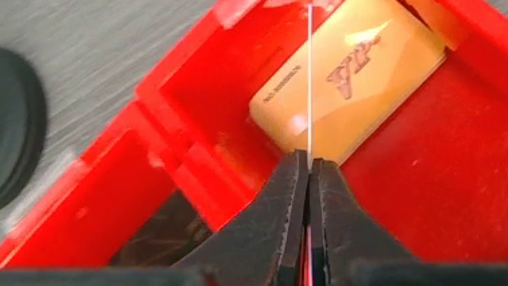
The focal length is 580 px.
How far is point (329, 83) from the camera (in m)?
0.284
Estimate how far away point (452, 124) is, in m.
0.274
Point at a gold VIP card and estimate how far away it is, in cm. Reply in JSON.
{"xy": [375, 50], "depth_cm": 28.1}
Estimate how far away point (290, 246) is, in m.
0.089
